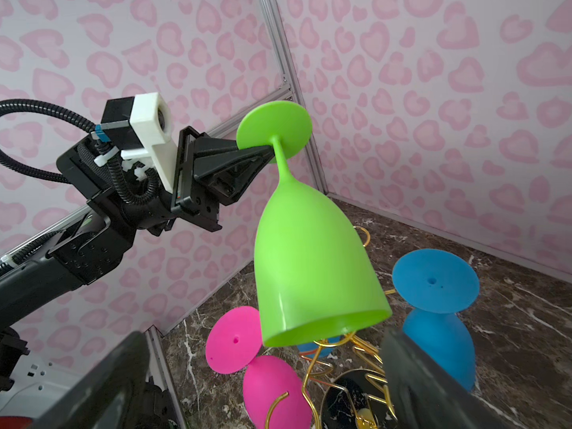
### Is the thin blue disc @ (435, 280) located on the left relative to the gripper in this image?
no

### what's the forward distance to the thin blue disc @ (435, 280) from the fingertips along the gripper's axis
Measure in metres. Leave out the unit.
0.146

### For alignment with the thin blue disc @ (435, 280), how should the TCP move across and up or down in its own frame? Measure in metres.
right 0.183, down 0.113

